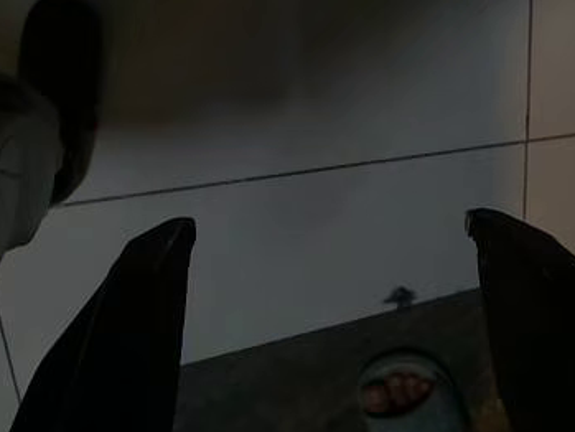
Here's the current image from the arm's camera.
the depth at the point at (537, 144)? (in cm) Round it.
About 72 cm.
From this vantage point, how far off is the point at (488, 162)? (in cm) Round it.
About 71 cm.
The point at (493, 12) vs the point at (275, 353): is the first one nearer the camera? Return a boolean.
True
What depth does the camera see the point at (322, 403) at? (in cm) Round it.
About 79 cm.
how far away is the point at (327, 399) from the camera in this shot
(in cm) Round it.
About 78 cm.
Distance of the point at (406, 322) from the lens? (in cm) Round it.
About 77 cm.
How distant is the point at (322, 403) from the point at (275, 353)? (in cm) Round it.
About 9 cm.
